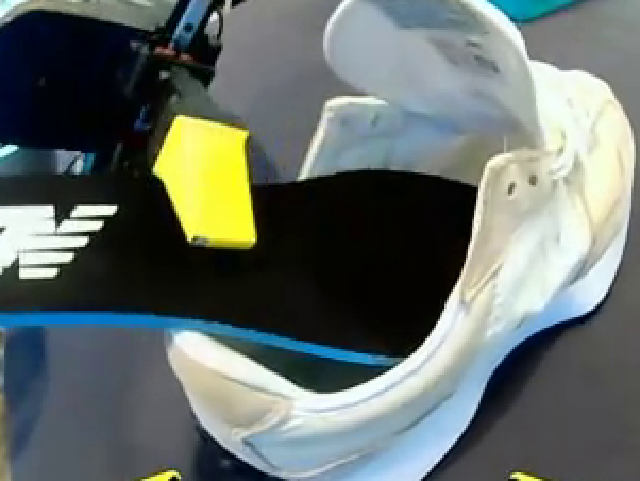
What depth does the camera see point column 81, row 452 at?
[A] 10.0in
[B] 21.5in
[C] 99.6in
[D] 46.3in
A
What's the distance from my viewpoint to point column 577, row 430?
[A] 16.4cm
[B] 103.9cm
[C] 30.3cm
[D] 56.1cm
A
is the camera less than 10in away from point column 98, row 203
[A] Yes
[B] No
A
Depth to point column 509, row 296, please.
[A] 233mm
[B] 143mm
B
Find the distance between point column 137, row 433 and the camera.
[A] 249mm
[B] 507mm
A
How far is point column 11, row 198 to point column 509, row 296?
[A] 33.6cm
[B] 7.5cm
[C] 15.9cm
C
